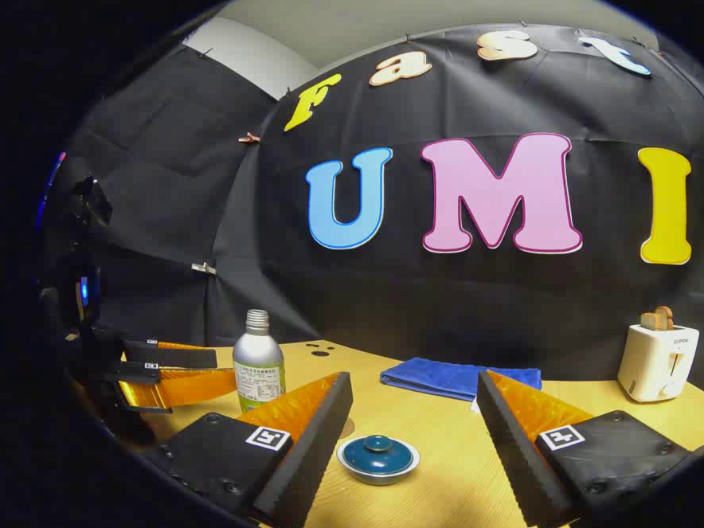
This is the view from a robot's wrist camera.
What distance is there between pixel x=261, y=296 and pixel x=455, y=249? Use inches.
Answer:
roughly 33.2 in
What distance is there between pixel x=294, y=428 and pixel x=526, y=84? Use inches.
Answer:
roughly 36.2 in
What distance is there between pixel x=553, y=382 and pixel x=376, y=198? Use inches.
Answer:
roughly 30.5 in
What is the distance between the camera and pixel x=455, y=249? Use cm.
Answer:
Pixel x=455, y=249 sits about 60.3 cm away.
